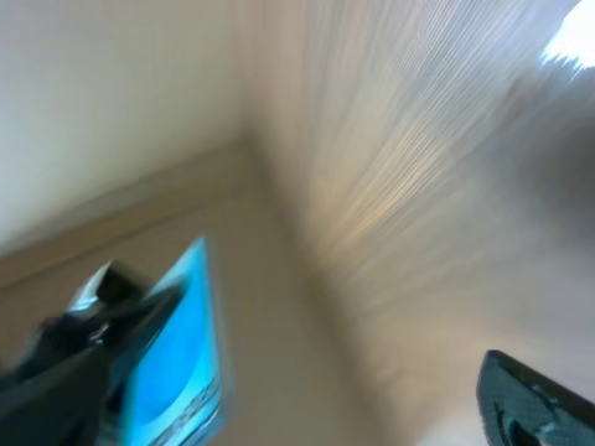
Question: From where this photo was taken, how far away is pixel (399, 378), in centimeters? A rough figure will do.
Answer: About 65 centimeters

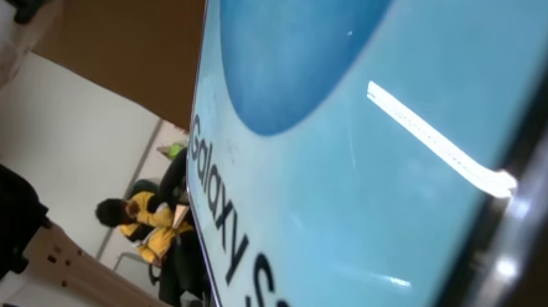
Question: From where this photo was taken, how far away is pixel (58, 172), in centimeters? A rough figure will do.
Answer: About 228 centimeters

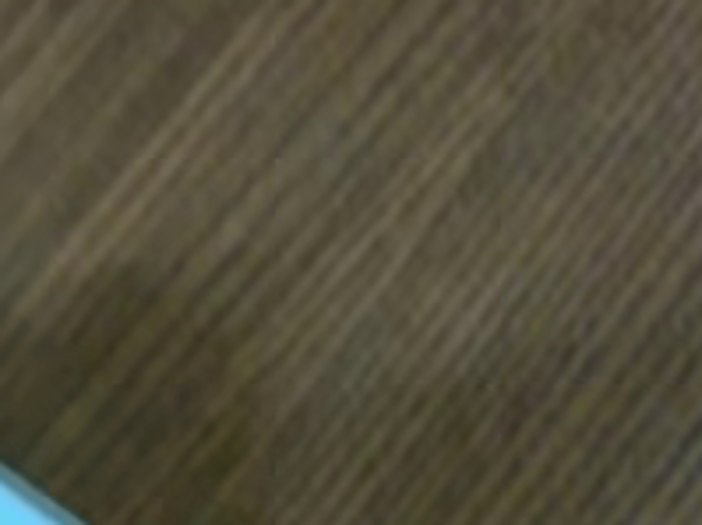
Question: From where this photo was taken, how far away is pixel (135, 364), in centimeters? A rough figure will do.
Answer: About 15 centimeters

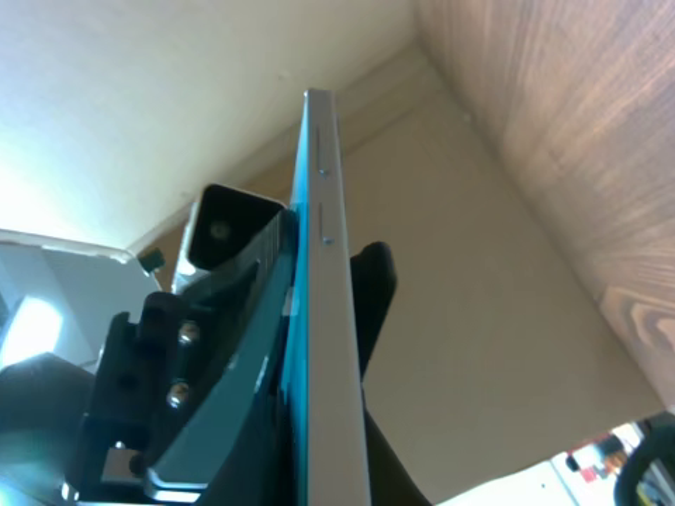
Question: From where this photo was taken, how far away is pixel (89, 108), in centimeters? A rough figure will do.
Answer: About 58 centimeters

